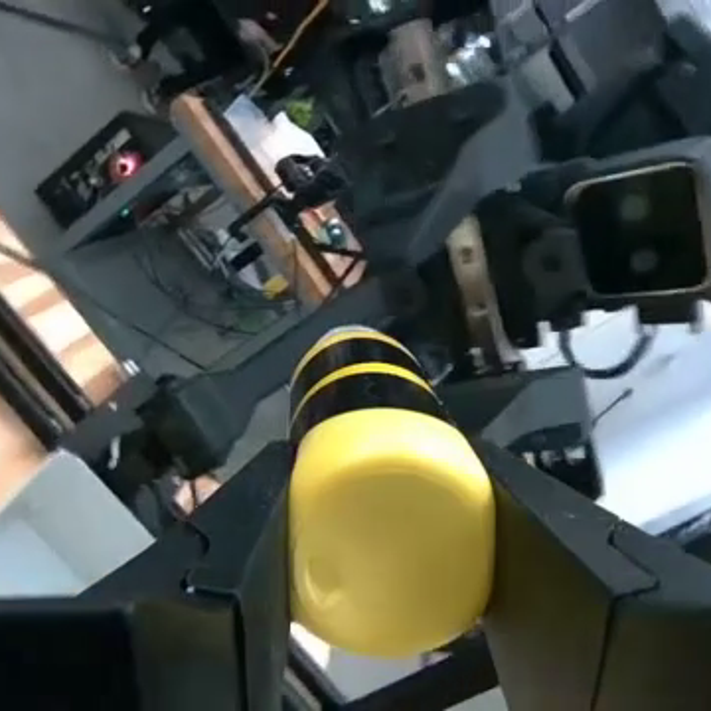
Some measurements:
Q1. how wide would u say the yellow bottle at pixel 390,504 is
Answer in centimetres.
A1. 2.7 cm

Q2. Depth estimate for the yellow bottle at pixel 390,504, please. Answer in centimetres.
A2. 8.6 cm

